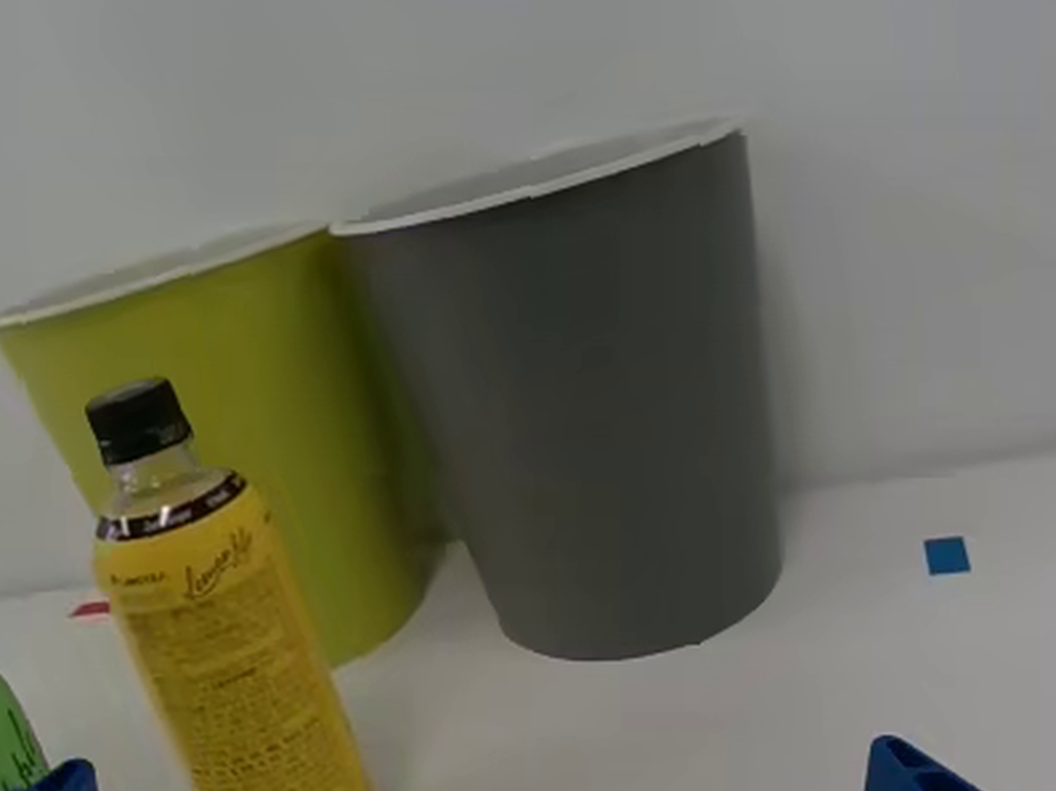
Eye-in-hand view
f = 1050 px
1. The gray bin width? A rough figure will do. Reply in plain English.
To fit around the gray bin, the fingers should spread 16 cm.
2. The yellow bottle and the gray bin: which one is nearer to the camera? Reply in plain English.
Checking the yellow bottle against the gray bin, the one with less depth is the yellow bottle.
